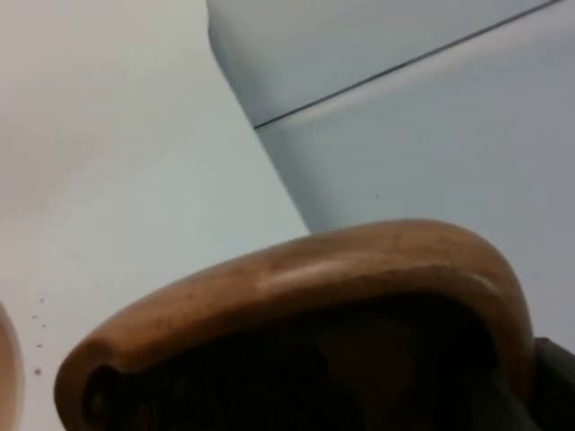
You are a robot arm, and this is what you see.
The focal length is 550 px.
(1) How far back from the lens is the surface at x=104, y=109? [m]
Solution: approximately 0.438 m
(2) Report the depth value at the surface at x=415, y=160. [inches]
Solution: approximately 20.2 in
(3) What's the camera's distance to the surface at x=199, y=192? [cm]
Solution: approximately 49.3 cm
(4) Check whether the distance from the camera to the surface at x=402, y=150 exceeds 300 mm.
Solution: yes
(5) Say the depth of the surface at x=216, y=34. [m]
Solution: approximately 0.543 m
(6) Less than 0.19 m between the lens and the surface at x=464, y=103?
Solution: no
